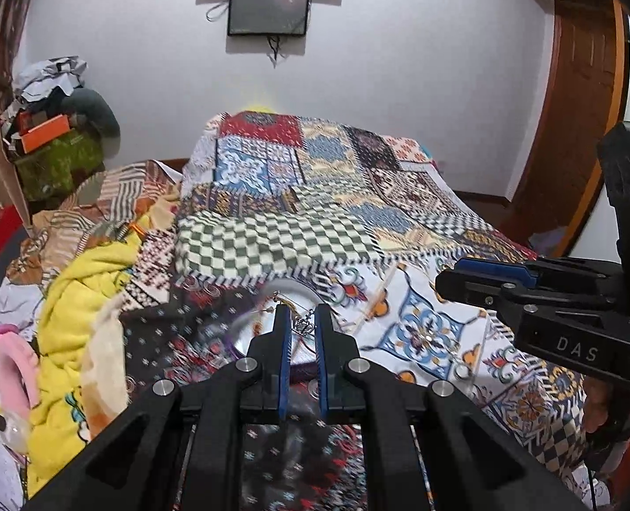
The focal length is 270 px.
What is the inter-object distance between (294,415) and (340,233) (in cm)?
23.3

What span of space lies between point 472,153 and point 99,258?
2.183 m

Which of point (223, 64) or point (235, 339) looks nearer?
point (235, 339)

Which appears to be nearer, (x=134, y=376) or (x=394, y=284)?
(x=134, y=376)

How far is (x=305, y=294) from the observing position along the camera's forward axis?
0.263 metres

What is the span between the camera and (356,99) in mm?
1359

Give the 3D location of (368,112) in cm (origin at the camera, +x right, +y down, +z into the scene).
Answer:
(32.2, -84.0, 142.0)

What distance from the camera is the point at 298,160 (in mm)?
675

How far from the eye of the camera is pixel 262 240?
33.5cm

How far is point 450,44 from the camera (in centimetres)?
113.2

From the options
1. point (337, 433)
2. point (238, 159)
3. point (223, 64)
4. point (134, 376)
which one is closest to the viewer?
point (337, 433)

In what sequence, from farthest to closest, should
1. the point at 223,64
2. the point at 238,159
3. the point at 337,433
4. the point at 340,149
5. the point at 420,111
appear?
the point at 420,111, the point at 223,64, the point at 340,149, the point at 238,159, the point at 337,433

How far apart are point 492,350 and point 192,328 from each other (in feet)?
1.046

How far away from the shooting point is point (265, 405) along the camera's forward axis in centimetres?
6.8

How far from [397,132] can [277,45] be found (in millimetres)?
891

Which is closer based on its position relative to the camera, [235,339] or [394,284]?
[235,339]

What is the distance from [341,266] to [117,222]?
0.726 metres

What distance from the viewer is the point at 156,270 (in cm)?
29.3

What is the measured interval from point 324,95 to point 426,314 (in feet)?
4.620

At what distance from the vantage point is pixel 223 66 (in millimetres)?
1110

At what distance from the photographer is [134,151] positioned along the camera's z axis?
1.298 meters

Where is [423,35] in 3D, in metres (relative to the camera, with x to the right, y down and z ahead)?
(0.656, -1.275, 1.097)

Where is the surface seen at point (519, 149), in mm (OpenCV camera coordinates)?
(1760, -872, 1692)
